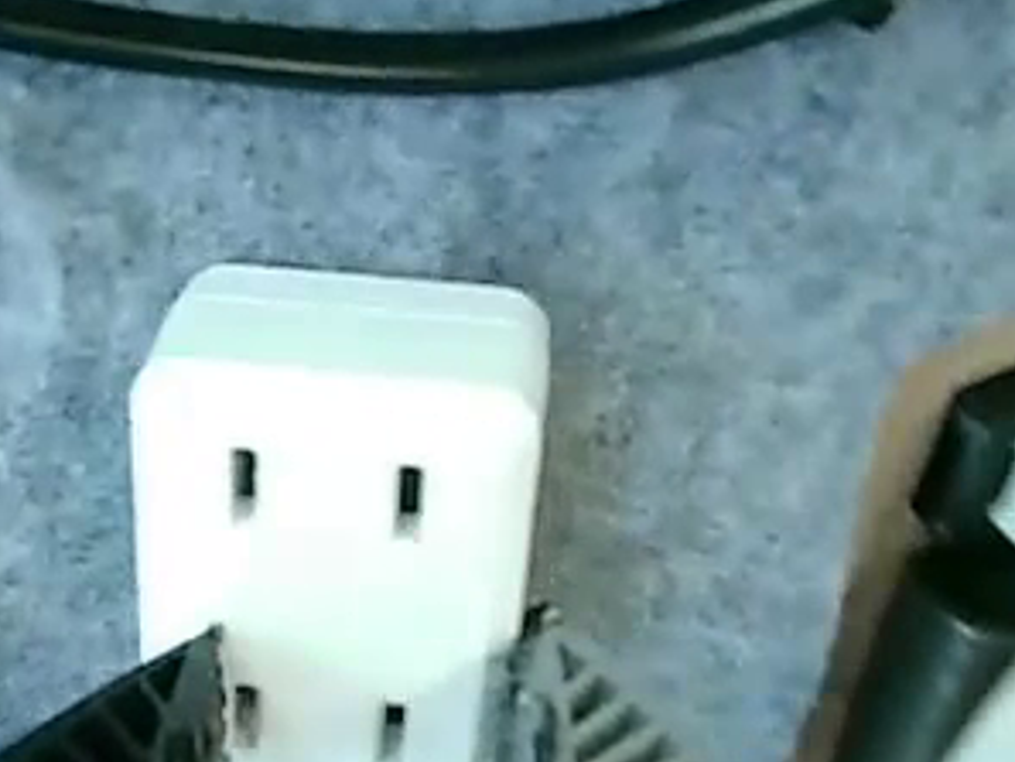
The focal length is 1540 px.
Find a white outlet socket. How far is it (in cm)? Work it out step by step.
Pixel: (340, 459)
Edge pixels: (136, 562), (524, 596)
Size in pixels = sqrt((524 - 136)**2 + (596 - 562)**2) = 389 px
Physical size ~ 3.4 cm
Distance = focal length * physical size / size in pixels = 1540 * 3.4 / 389 = 13.5 cm
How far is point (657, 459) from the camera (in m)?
0.156
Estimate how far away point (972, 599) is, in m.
0.152
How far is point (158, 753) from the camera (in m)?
0.120
